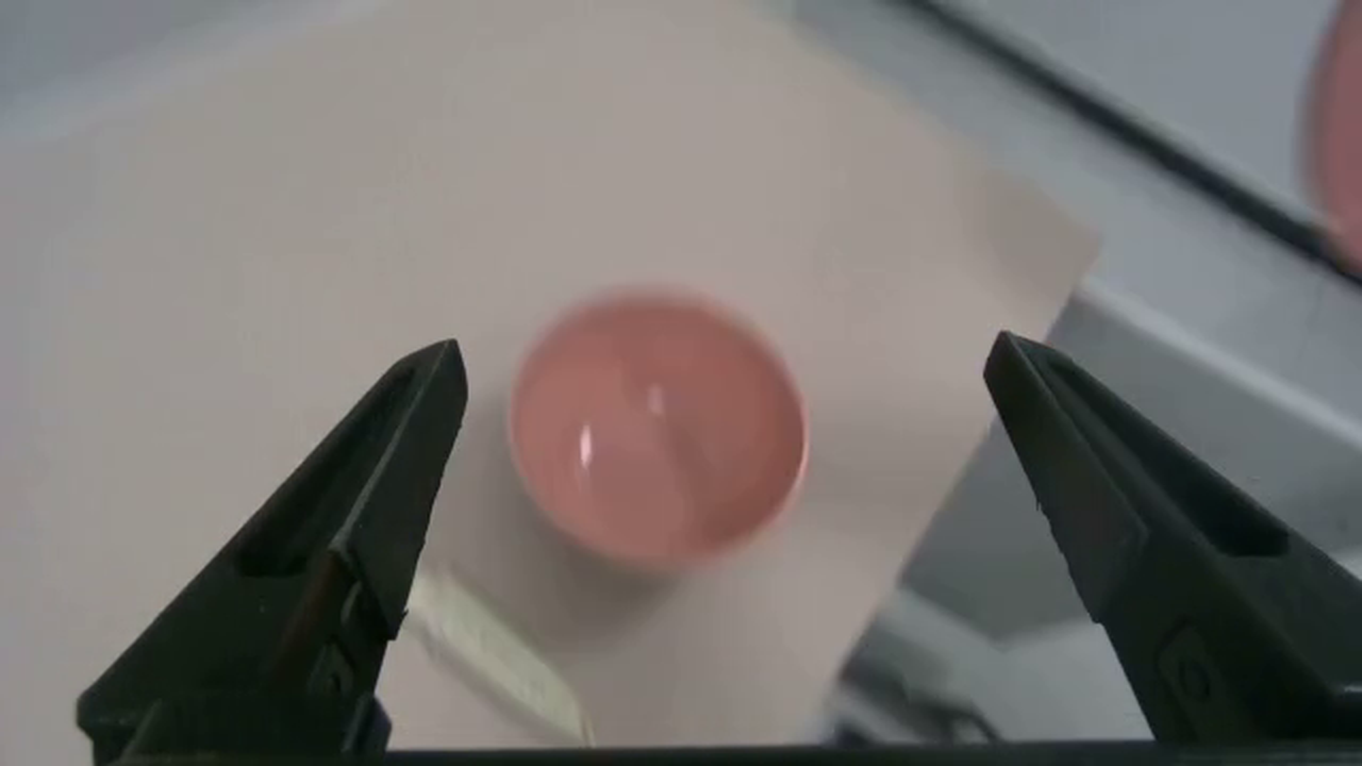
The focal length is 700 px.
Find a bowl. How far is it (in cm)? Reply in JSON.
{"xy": [656, 433], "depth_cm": 40.7}
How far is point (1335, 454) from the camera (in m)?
0.580
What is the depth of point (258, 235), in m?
0.443
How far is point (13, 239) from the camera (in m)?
0.408
